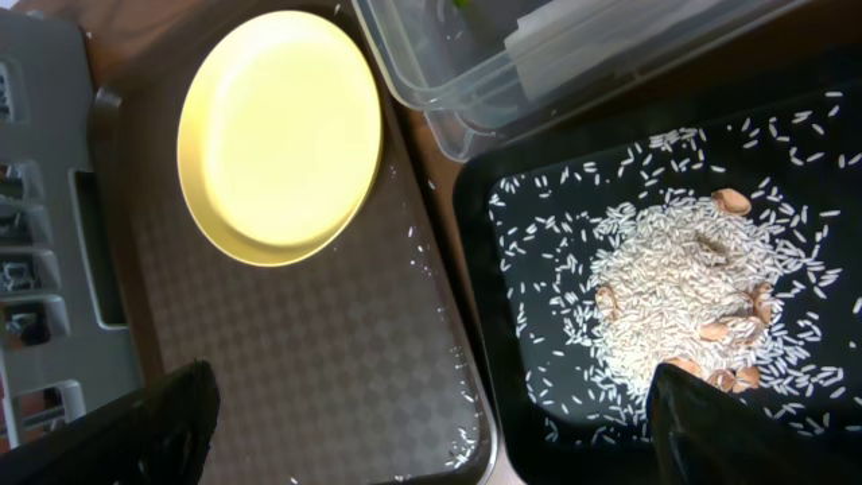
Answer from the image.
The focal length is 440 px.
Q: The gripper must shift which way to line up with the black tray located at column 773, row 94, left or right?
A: right
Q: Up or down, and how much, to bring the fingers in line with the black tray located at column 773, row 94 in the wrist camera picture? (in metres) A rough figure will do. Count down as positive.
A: -0.05
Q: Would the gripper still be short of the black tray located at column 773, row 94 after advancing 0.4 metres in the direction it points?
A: nope
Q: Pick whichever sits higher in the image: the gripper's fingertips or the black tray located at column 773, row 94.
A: the black tray located at column 773, row 94
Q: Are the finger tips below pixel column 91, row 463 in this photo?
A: nope
